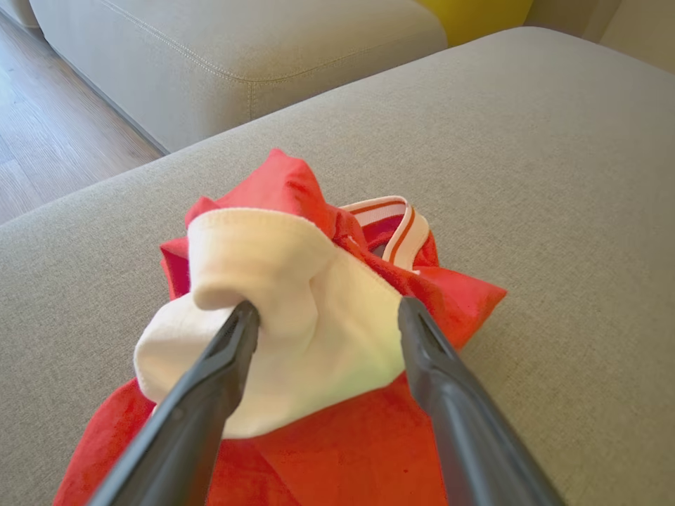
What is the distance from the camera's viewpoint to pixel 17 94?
1108mm

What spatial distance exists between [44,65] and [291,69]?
135.8cm

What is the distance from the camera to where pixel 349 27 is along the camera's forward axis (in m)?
0.59

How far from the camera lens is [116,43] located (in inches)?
28.99

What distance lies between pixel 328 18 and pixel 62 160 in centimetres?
80.4

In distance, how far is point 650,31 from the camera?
0.91 meters

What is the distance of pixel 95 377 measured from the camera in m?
0.19

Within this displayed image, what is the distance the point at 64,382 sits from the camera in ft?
0.61

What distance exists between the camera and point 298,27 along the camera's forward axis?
0.58 m

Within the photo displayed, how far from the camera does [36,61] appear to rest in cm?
126.1

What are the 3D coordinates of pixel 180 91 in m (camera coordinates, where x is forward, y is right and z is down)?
(0.616, -0.285, -0.294)

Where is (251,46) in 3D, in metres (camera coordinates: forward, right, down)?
(0.535, -0.135, -0.324)

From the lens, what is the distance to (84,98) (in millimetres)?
1104

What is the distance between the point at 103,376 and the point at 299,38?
0.56 metres

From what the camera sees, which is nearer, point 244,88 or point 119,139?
point 244,88

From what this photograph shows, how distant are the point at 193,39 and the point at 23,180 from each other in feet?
2.14

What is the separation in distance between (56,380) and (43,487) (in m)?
0.05

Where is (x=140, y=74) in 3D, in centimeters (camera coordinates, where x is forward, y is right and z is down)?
(69.7, -40.9, -37.0)
